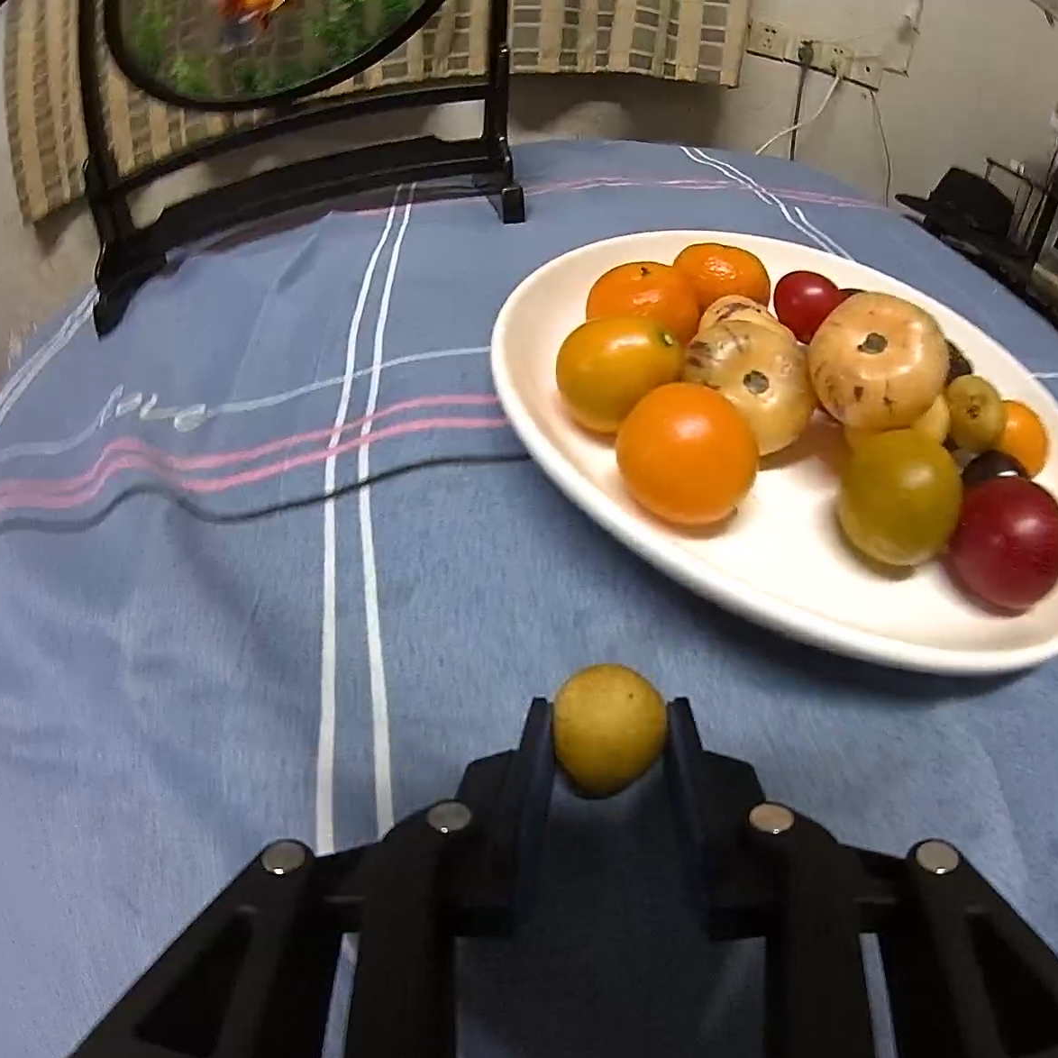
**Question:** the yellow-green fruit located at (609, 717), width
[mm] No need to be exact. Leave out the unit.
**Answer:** 26

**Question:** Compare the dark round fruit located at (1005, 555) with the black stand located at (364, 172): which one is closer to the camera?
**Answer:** dark round fruit

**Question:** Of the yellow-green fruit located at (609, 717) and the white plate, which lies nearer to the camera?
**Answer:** yellow-green fruit

